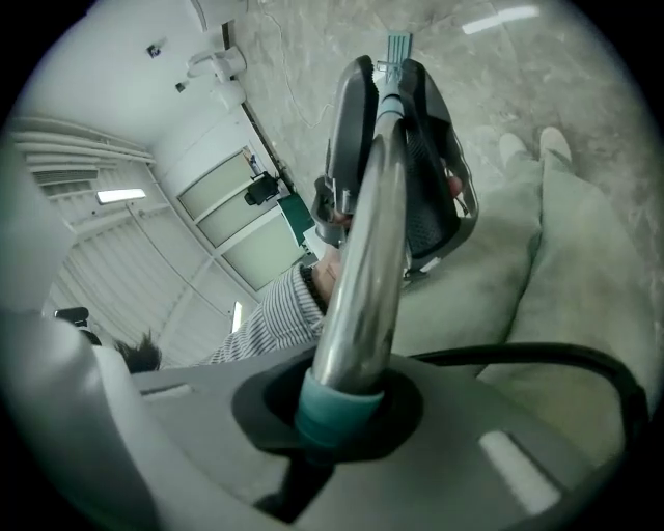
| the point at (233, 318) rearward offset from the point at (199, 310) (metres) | 0.45 |
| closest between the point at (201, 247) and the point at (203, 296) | point at (203, 296) |
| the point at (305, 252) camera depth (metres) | 4.67 |
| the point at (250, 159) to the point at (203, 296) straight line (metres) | 3.26 |
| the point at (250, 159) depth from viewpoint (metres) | 3.12 |
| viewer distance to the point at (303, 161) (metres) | 2.03 |
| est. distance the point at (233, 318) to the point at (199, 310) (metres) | 0.69 |
